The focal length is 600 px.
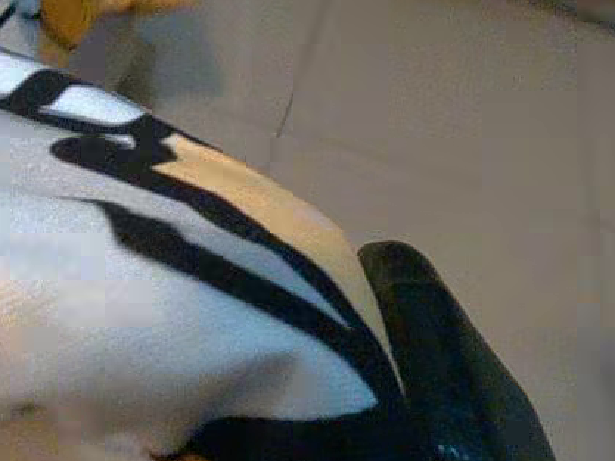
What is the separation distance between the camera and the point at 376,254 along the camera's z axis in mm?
83

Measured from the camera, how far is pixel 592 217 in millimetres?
925

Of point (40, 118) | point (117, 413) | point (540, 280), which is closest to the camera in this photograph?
point (117, 413)

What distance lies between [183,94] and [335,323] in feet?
2.945

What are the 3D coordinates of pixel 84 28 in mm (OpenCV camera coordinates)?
(-247, -223, 651)

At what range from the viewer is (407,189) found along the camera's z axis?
89.1 centimetres

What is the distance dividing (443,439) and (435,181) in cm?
86.7

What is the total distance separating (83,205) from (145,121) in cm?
4.2

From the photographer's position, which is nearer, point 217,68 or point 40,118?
point 40,118

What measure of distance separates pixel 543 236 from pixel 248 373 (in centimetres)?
90.3

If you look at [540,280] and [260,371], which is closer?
[260,371]

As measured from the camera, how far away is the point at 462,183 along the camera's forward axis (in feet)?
2.995

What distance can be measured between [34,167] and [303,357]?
4.2cm

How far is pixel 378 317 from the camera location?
7.0 cm

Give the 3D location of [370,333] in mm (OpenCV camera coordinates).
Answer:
(7, 11, 66)

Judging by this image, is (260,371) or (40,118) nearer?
(260,371)

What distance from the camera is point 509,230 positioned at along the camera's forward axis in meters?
0.884

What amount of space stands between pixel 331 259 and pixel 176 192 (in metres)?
0.020

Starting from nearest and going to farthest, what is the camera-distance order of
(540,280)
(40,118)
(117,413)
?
(117,413) → (40,118) → (540,280)

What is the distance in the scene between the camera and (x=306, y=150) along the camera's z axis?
2.947 ft

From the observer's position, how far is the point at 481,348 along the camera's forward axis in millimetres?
71

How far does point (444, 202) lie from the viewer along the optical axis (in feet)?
2.917

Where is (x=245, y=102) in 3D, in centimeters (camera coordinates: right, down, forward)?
(-9.7, -19.9, 92.5)
